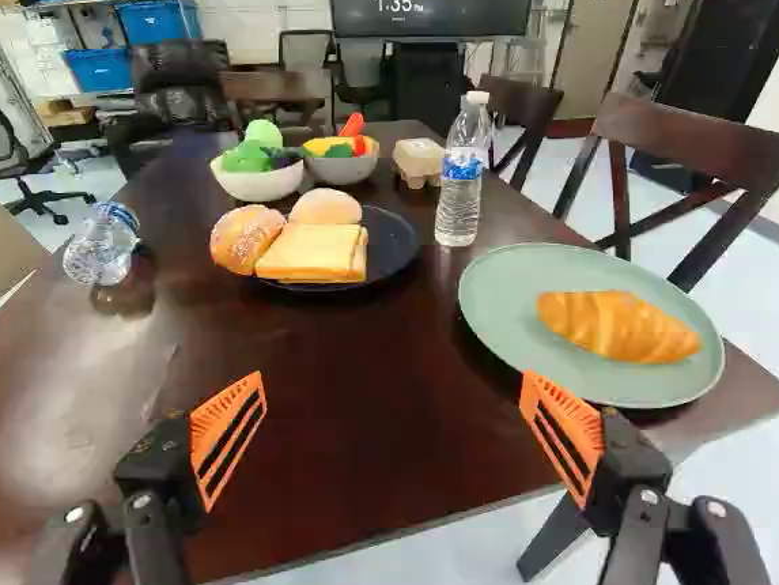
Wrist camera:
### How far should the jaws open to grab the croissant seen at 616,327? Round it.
0.07 meters

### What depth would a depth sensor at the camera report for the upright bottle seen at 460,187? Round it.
0.42 meters

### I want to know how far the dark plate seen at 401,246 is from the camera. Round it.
0.47 meters

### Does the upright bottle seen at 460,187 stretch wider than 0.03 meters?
Yes

